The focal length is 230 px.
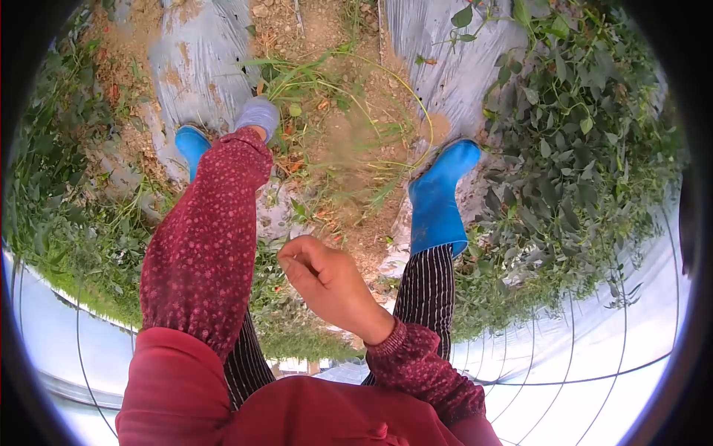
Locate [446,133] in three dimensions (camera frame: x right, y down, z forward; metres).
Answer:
(0.218, -0.199, 0.457)

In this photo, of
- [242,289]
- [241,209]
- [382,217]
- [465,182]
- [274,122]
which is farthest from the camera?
[382,217]

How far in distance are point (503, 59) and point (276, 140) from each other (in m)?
0.537

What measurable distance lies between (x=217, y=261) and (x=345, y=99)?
416 millimetres

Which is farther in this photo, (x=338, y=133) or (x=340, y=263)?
(x=338, y=133)

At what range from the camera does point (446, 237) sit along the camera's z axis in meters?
0.431

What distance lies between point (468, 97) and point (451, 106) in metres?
0.043

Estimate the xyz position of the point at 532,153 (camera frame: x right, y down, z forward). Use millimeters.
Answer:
(369, -137, 337)

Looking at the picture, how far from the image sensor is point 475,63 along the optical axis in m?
0.298

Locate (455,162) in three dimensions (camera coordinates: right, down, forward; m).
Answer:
(0.238, -0.133, 0.465)

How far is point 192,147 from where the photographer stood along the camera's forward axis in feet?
1.328

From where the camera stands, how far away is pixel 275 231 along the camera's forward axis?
0.728 metres

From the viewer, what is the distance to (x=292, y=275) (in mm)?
223

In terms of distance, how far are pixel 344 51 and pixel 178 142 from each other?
1.297ft

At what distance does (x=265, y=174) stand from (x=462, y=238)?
0.376 meters

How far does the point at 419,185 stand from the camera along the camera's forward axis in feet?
1.761

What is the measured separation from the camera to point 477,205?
66.1 cm

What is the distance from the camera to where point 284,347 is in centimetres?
209.9

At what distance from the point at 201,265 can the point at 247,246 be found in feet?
0.253

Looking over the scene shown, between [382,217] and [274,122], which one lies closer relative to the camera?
[274,122]

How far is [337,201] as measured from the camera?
2.598 feet

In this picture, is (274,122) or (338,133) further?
(338,133)

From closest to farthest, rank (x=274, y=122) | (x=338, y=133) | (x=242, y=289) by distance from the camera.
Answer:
(x=242, y=289) < (x=274, y=122) < (x=338, y=133)
